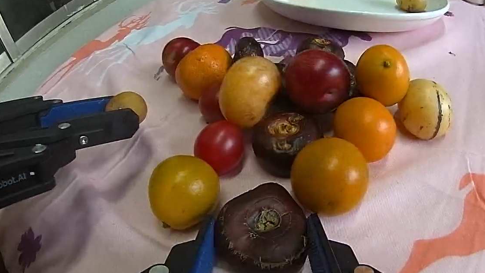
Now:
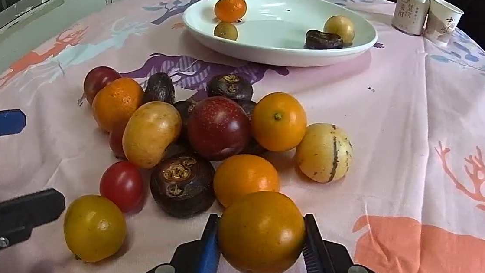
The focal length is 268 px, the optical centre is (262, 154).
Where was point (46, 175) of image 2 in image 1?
[126, 148]
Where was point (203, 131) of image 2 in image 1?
[308, 82]
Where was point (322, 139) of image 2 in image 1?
[426, 92]
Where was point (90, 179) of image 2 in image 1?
[177, 145]
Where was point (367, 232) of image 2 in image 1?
[472, 189]
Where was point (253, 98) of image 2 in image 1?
[347, 59]
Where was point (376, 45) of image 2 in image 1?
[447, 14]
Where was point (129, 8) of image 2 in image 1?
out of view
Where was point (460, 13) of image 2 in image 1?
out of view
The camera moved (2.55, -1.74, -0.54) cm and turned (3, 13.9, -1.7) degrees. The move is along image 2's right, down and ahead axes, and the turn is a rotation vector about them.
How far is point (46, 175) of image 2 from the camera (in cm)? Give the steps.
In image 1: (126, 148)
Lens distortion: too large to triangulate
Depth ≈ 16.2 cm
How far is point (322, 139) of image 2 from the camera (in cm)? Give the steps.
In image 1: (426, 92)
Lens distortion: too large to triangulate
Depth ≈ 16.2 cm
